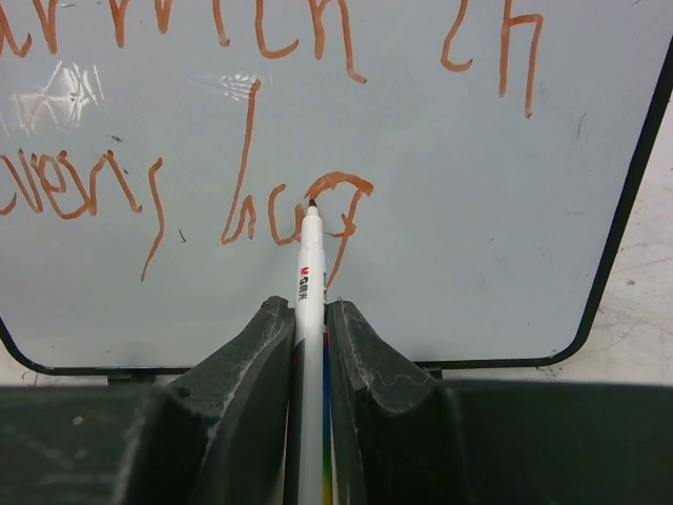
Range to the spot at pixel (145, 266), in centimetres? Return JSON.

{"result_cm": 20.7}

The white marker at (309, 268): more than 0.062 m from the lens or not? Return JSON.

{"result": true}

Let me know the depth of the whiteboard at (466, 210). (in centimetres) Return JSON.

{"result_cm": 19.2}

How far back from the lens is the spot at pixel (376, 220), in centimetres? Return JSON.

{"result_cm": 19.4}

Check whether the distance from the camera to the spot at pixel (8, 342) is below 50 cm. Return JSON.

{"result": true}

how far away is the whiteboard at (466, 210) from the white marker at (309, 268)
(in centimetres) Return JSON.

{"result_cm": 7.9}

